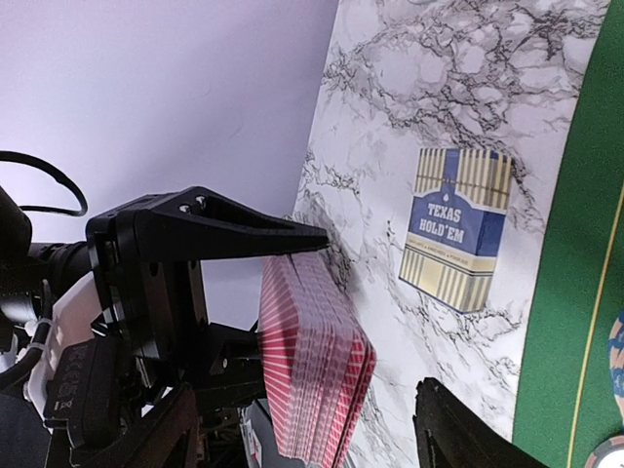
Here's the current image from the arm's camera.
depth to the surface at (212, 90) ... 44.9 centimeters
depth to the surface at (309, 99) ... 49.0 centimeters
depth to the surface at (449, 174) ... 18.3 centimeters
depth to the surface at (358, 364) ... 8.3 centimeters
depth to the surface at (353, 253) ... 32.9 centimeters
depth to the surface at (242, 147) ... 50.0 centimeters
